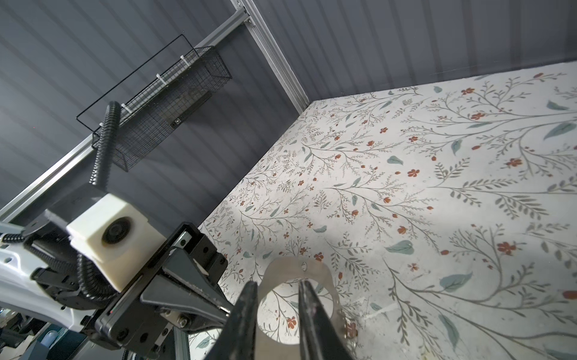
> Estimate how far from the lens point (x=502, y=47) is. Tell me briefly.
The range from the camera to point (x=502, y=47) is 37.2 cm.
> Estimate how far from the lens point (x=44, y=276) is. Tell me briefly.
The range from the camera to point (x=44, y=276) is 21.8 cm.
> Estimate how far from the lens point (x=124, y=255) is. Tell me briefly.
The range from the camera to point (x=124, y=255) is 15.9 cm.
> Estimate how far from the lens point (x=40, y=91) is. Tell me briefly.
The range from the camera to point (x=40, y=91) is 46.7 cm.
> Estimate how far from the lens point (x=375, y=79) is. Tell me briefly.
The range from the camera to point (x=375, y=79) is 57.8 cm.
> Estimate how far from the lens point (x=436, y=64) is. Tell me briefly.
The range from the camera to point (x=436, y=64) is 45.4 cm.
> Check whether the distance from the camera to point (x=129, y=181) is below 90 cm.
yes
